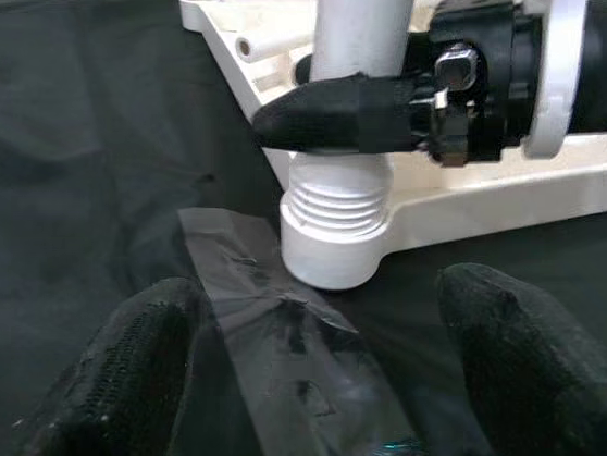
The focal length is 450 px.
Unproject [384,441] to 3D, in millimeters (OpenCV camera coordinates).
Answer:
(39, 102, 207)

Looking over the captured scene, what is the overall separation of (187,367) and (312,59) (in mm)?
154

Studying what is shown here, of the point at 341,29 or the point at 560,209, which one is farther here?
the point at 560,209

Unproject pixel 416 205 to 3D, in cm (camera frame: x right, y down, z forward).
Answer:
(6.8, -1.4, 26.7)

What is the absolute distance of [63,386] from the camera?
0.205 ft

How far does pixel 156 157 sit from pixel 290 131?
7.47 inches

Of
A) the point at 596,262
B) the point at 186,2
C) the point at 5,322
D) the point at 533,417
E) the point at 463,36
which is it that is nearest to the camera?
the point at 533,417

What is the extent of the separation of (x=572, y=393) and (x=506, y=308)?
1.9 centimetres

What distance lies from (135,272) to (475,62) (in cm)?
20.4

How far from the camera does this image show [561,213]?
330mm

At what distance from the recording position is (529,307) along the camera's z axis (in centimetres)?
7.3

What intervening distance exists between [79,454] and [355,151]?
156mm

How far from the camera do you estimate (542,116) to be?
0.513 feet

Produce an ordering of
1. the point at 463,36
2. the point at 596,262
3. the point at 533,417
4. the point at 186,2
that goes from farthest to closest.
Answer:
the point at 186,2, the point at 596,262, the point at 463,36, the point at 533,417

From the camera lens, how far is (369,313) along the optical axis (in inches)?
9.97

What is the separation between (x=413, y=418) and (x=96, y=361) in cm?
18.9

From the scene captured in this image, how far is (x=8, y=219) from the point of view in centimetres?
27.7

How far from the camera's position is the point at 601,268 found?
1.007 ft

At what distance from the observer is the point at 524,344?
6.8cm

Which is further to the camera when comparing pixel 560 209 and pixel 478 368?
pixel 560 209

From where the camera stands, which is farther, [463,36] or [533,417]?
[463,36]

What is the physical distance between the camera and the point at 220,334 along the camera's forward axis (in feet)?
0.778

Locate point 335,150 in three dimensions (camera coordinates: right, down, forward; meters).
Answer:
(0.014, -0.033, 0.192)
